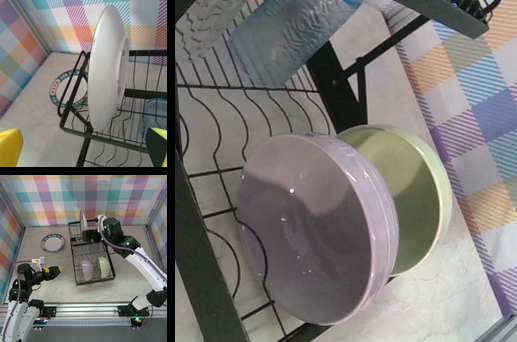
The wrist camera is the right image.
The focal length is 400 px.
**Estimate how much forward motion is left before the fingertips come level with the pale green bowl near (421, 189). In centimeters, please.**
Approximately 26.1 centimetres.

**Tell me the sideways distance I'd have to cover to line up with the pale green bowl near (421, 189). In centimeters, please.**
7.5 centimetres right.

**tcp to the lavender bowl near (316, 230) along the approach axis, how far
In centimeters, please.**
Approximately 25.1 centimetres.

